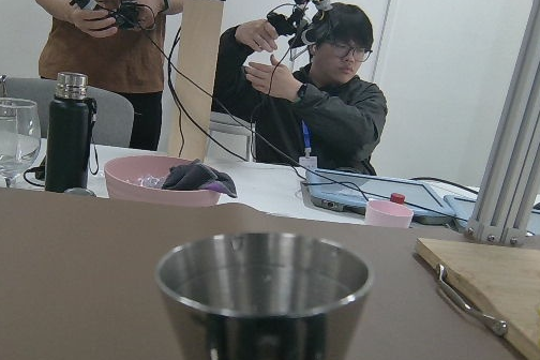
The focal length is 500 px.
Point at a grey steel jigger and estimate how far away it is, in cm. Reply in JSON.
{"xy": [265, 305], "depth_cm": 22.1}
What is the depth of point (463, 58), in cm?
264.9
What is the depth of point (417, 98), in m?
2.69
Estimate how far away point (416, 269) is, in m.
0.55
